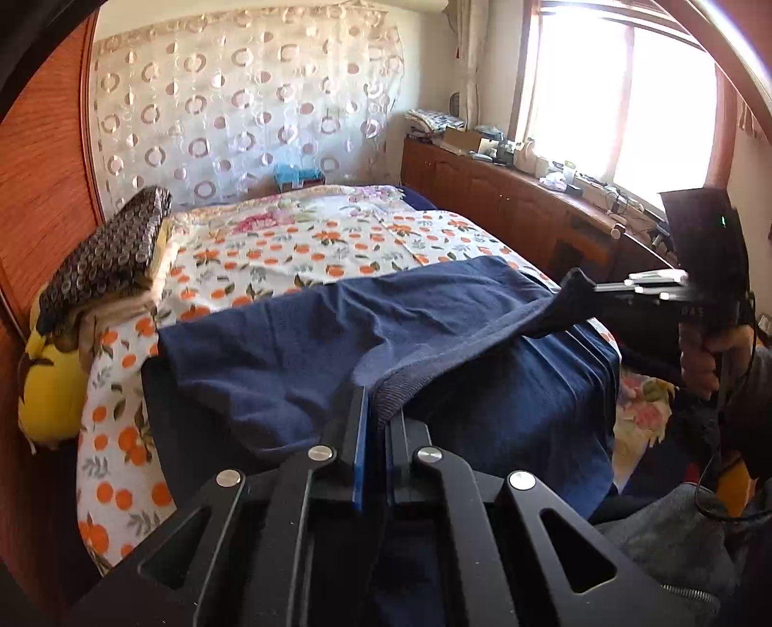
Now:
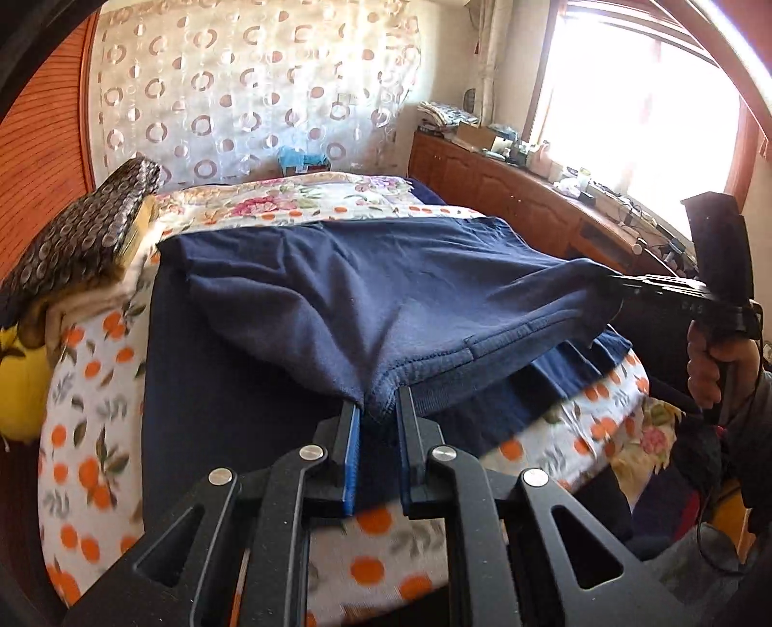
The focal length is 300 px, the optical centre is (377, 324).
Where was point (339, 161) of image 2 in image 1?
[333, 174]
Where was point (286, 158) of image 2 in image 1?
[282, 175]
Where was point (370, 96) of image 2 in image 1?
[358, 108]
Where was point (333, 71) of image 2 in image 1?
[321, 87]
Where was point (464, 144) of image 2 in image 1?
[452, 148]
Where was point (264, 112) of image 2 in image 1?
[257, 131]
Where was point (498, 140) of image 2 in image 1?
[484, 141]
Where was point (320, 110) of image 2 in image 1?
[311, 126]
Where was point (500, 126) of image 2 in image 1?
[486, 127]
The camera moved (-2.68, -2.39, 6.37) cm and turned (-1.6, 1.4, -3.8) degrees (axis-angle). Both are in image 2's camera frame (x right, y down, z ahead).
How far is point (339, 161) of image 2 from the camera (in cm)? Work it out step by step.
Match in image 1: (333, 174)
Lens distortion: too large to triangulate
Depth by eye: about 186.3 cm
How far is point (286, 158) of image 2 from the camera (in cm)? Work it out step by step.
Match in image 1: (282, 175)
Lens distortion: too large to triangulate
Depth by eye: about 165.5 cm
